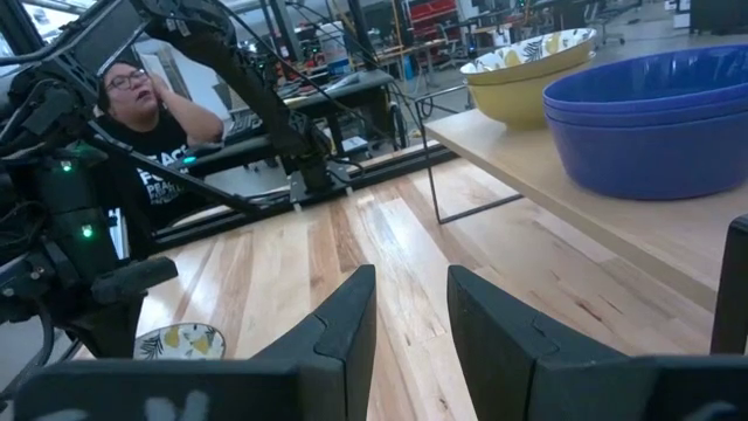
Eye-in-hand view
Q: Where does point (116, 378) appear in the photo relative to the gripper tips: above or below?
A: below
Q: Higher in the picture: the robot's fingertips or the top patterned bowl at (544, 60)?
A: the top patterned bowl at (544, 60)
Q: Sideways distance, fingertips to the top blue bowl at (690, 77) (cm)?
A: right by 19 centimeters
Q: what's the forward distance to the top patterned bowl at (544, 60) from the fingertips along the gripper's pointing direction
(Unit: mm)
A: 231 millimeters
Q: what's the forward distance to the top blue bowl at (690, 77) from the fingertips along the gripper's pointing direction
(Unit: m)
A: 0.16 meters
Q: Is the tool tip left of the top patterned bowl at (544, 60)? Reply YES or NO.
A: YES
